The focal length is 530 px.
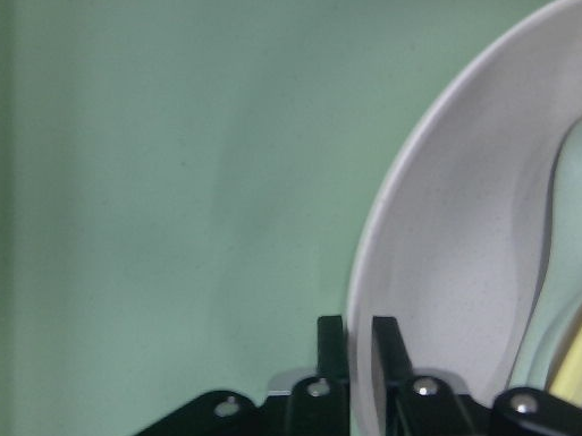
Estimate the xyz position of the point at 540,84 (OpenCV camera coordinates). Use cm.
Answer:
(8.0, -4.3, 16.7)

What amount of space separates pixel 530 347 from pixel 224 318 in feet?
0.399

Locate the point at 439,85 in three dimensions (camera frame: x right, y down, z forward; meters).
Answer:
(0.046, -0.041, 0.163)

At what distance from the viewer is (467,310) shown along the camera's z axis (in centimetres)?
18.9

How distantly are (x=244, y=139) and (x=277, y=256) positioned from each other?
3.8 centimetres

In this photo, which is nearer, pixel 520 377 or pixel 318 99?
pixel 318 99

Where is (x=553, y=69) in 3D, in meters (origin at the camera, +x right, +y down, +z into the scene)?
(0.084, -0.048, 0.166)

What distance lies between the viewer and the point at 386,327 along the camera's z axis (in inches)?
5.84

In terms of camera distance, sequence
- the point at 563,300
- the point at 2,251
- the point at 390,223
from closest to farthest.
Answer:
the point at 2,251 < the point at 390,223 < the point at 563,300

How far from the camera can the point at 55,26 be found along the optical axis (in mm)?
131

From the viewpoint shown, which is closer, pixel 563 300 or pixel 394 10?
pixel 394 10

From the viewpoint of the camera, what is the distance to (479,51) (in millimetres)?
164

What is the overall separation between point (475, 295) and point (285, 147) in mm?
90

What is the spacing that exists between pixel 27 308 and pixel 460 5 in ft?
0.493

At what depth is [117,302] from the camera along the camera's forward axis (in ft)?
0.499

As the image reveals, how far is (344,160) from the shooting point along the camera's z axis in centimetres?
16.2

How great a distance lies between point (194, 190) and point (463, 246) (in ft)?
0.303

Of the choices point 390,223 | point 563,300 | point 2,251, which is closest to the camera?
point 2,251

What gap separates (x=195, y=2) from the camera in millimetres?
137

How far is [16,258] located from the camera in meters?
0.142

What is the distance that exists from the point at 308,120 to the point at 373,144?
23 mm

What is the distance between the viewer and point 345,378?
0.120 m
